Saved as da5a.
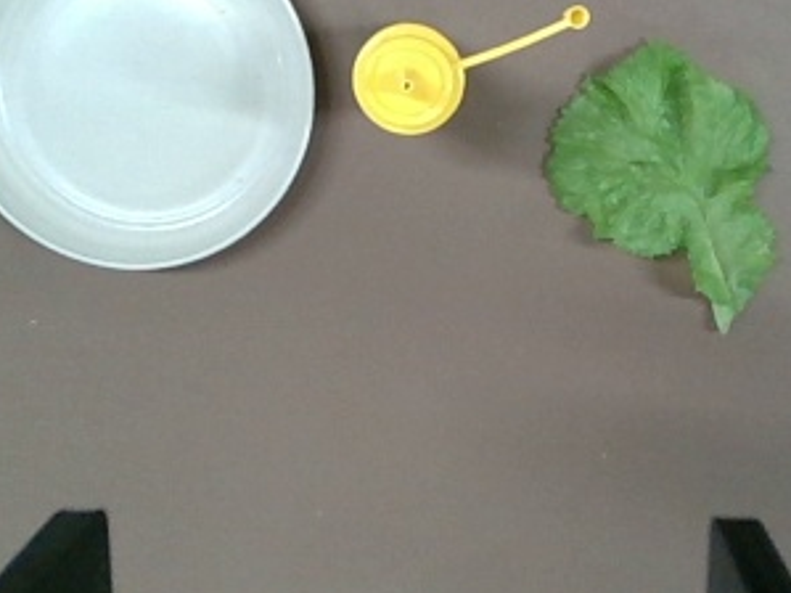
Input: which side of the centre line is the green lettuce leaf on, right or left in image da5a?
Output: right
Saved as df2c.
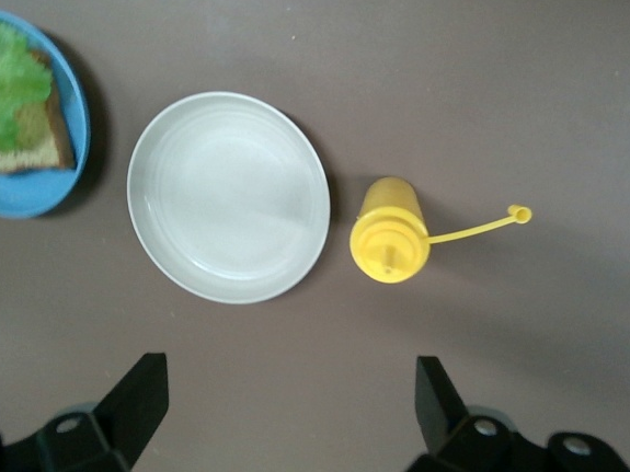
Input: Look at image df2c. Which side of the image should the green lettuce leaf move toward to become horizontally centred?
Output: right
